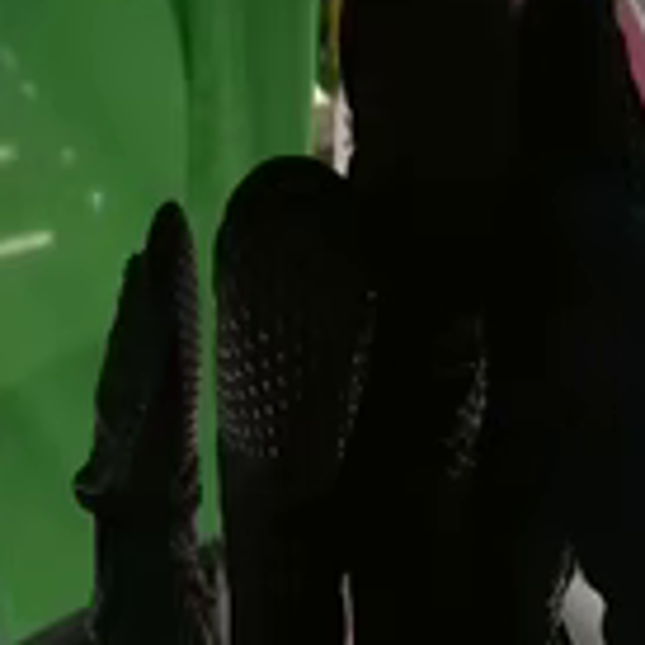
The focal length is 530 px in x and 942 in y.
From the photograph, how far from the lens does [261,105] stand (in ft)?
4.300

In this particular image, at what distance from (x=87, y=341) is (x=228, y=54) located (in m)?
0.497

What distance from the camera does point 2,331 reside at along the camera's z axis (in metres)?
1.146

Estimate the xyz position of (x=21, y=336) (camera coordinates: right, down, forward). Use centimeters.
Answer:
(-66.0, 1.8, 116.4)

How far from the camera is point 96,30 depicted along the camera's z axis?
111.1cm

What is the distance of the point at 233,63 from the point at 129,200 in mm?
297

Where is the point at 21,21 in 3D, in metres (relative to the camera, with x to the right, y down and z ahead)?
(-0.581, -0.326, 1.044)

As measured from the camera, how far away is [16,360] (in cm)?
116.9

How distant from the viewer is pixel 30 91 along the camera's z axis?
107.5cm

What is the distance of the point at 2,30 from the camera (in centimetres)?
103.3

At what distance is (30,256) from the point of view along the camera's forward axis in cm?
113.9

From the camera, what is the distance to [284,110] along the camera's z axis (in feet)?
4.384

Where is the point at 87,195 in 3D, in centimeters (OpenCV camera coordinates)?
(-51.1, -15.4, 116.7)

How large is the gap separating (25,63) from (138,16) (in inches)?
8.90

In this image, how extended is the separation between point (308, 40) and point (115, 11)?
0.451 metres

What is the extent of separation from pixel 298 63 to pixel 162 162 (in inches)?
14.00

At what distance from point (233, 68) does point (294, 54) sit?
0.153 meters

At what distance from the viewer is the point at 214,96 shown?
4.122ft
